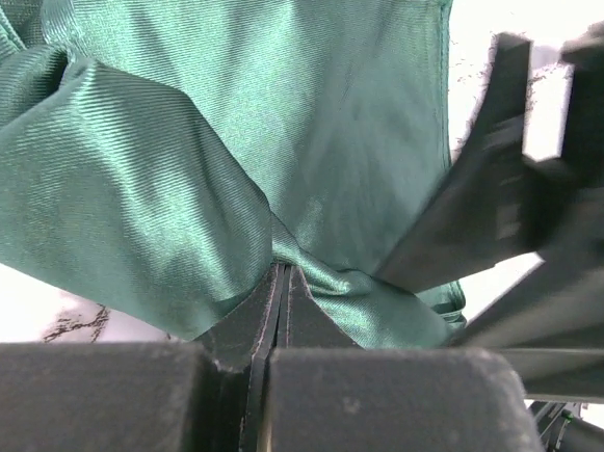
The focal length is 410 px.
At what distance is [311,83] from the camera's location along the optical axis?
0.159 m

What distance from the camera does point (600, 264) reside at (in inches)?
4.14

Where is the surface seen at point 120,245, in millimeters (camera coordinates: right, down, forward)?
(-50, 5, 112)

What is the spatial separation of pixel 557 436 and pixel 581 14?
0.421 meters

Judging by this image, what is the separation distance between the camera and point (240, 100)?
14.2 centimetres

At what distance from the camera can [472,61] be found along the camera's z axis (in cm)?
23.8

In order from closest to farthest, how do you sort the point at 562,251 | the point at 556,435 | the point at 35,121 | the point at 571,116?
the point at 35,121 < the point at 562,251 < the point at 571,116 < the point at 556,435

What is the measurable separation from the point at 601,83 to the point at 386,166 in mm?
90

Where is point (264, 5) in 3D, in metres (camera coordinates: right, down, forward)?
(-0.013, -0.077, 0.142)

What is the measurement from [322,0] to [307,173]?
67 millimetres

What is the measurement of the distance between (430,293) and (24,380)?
0.699 ft

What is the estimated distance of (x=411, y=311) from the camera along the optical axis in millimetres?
190

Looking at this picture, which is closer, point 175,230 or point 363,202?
point 175,230

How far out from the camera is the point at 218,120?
138mm

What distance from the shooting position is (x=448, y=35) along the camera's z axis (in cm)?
21.4

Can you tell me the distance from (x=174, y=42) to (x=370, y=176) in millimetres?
102

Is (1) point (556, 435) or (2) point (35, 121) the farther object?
(1) point (556, 435)

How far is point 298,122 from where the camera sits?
0.519 feet

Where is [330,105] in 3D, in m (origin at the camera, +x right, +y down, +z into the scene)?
(0.012, -0.050, 0.168)

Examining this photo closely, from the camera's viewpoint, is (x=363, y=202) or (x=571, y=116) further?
(x=363, y=202)

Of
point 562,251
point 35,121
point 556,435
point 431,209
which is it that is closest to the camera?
point 35,121

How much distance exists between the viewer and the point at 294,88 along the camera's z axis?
6.10 inches

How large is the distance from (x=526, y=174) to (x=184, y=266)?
0.448 feet
